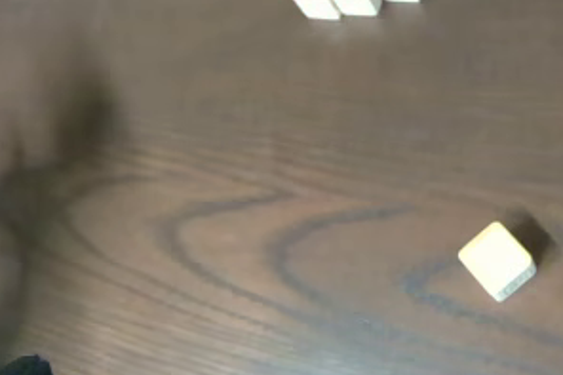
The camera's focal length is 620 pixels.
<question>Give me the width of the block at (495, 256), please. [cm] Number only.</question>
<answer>3.6</answer>
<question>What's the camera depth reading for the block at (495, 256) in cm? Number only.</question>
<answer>33.7</answer>
